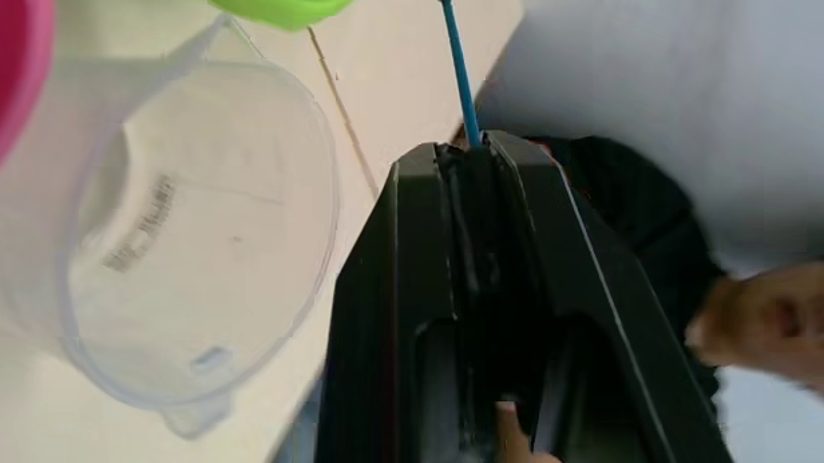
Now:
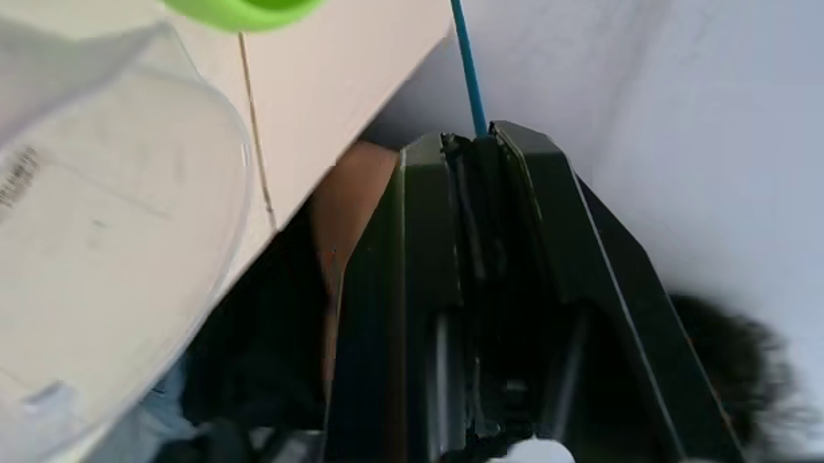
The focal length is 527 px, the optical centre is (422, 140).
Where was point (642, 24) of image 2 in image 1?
out of view
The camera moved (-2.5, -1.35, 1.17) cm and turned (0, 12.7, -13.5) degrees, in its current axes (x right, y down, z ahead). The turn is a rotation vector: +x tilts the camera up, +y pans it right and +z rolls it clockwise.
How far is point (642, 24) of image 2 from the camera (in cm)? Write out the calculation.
Same point in image 1: out of view, so can't triangulate
Depth ≈ 59.3 cm
